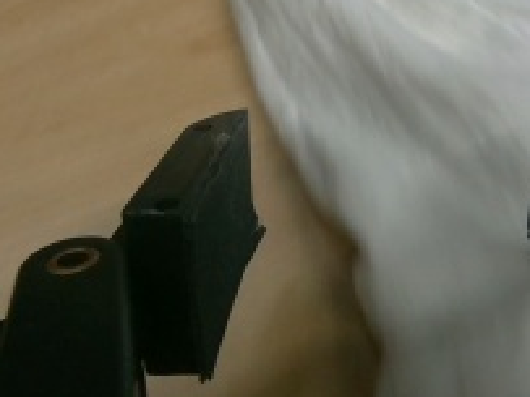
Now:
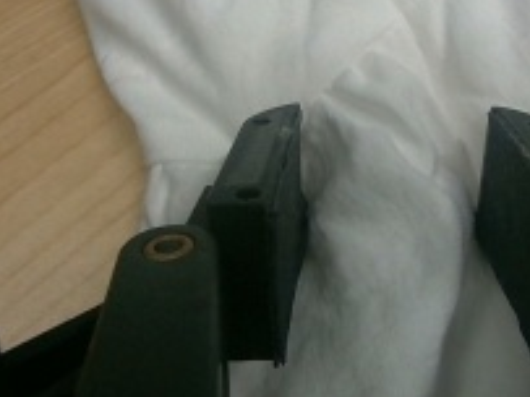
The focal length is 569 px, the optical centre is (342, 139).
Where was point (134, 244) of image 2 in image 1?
on the gripper
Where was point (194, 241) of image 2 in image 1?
on the gripper
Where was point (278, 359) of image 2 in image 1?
on the gripper
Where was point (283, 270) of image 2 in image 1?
on the gripper
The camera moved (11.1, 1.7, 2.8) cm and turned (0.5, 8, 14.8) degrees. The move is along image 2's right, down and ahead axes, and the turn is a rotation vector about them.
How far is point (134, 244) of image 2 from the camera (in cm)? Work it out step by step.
Same point in image 1: it moves with the camera, so can't triangulate
Depth by eye ≈ 6.8 cm
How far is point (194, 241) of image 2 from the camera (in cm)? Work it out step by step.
Same point in image 1: it moves with the camera, so can't triangulate
Depth by eye ≈ 6.9 cm
